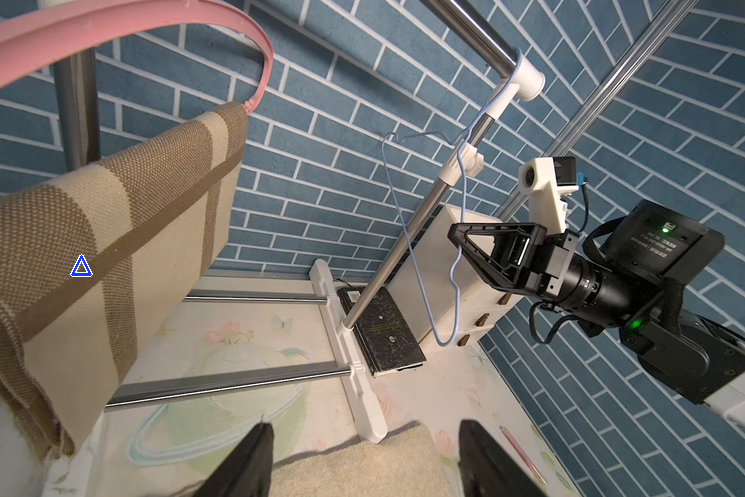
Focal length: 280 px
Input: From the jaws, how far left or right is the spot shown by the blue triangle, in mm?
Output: 181 millimeters left
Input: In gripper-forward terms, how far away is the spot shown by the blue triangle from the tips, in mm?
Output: about 98 millimeters
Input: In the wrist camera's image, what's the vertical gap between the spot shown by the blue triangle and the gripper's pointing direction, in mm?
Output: 7 millimeters up
